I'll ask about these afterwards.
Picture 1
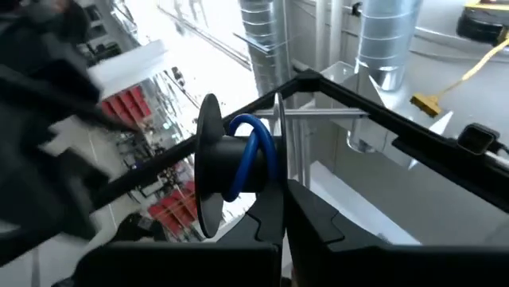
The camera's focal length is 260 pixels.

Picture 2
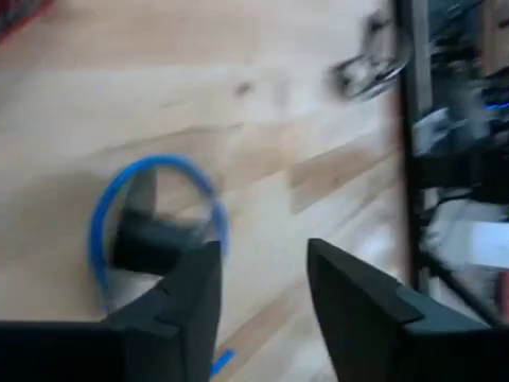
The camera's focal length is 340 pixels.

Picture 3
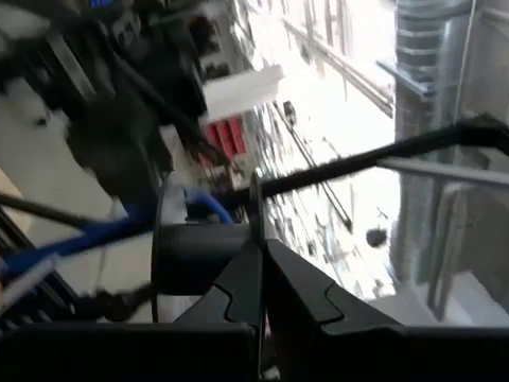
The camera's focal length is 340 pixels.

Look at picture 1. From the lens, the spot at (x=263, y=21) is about 2.66 m away.
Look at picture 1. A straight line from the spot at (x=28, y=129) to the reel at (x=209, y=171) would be 0.15 m long.
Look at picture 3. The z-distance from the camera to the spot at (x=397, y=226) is 3.77 m.
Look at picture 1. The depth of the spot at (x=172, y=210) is 5.54 m.
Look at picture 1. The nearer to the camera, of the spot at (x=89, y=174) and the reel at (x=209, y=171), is the reel at (x=209, y=171).
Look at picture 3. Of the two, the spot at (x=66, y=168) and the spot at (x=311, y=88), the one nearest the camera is the spot at (x=66, y=168).
